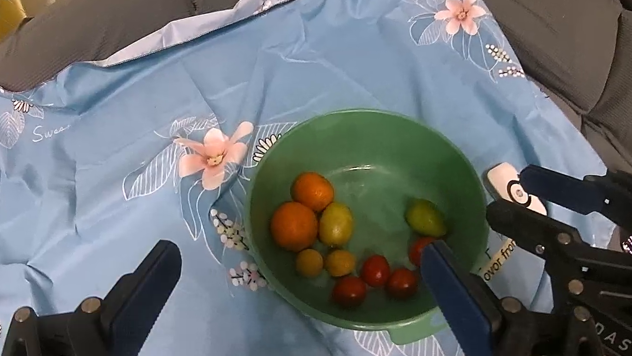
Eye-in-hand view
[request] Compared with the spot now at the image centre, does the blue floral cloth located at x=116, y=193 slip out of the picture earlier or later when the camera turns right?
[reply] Earlier.
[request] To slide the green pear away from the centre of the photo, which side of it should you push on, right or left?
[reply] Left.
